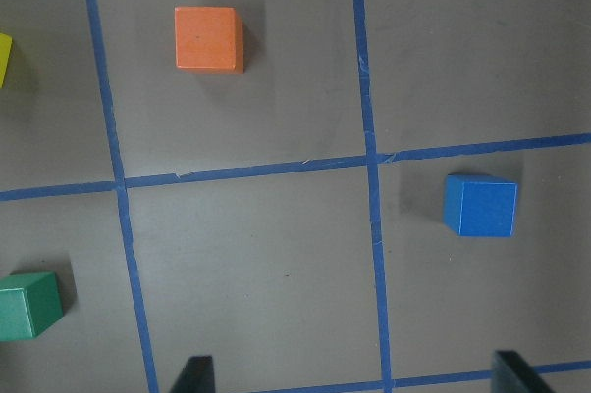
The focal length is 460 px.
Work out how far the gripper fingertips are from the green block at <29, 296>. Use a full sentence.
The Euclidean distance from the gripper fingertips to the green block at <29, 296> is 376 millimetres.
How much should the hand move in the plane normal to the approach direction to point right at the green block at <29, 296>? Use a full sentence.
The alignment correction needed for the green block at <29, 296> in the end effector's frame is 275 millimetres left and 60 millimetres down.
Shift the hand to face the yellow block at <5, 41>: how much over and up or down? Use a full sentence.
Depth aside, aligning with the yellow block at <5, 41> needs a move of 293 millimetres left and 171 millimetres up.
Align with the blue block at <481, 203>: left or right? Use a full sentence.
From the hand's current position, the blue block at <481, 203> is to the right.
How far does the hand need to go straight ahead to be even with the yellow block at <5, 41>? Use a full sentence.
The axial distance from the jaws to the yellow block at <5, 41> is 268 millimetres.
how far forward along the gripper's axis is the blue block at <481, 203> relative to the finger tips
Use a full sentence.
The forward distance from the fingertips along the gripper's axis to the blue block at <481, 203> is 243 millimetres.
